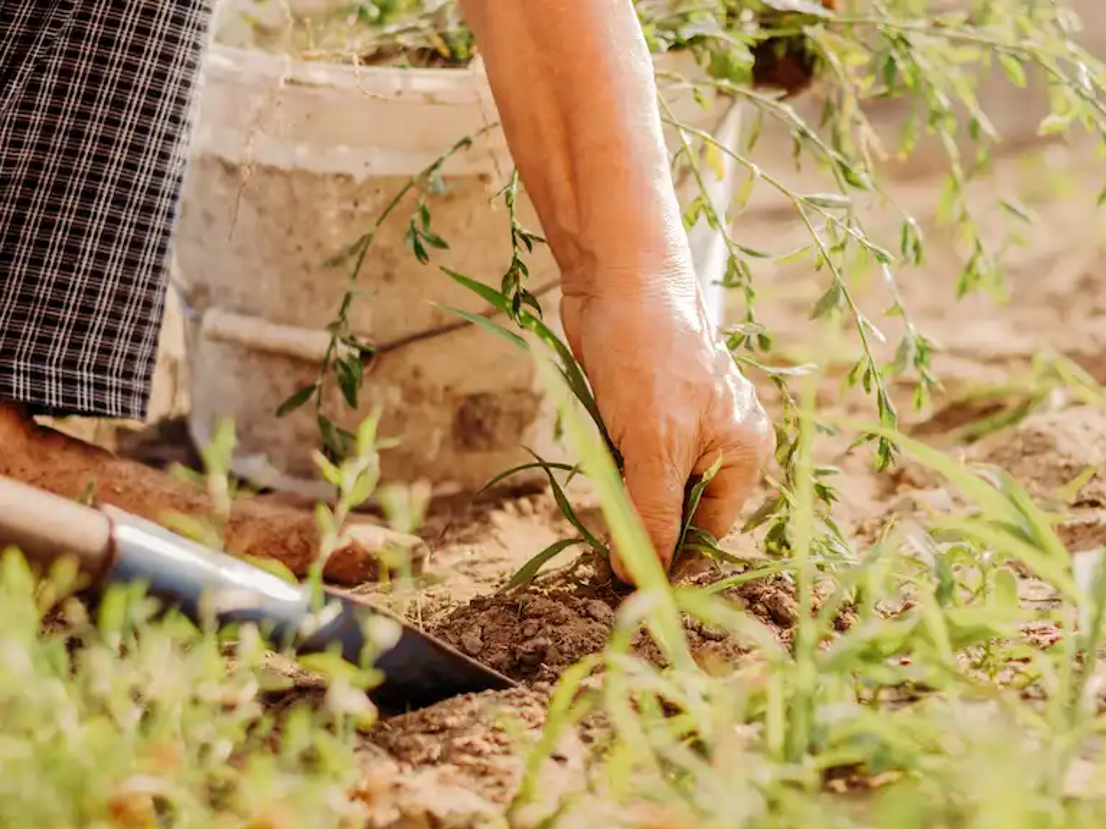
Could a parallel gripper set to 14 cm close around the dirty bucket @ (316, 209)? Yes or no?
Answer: No
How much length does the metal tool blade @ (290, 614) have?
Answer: 16.2 cm
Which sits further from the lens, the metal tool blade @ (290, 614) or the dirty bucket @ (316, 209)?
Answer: The dirty bucket
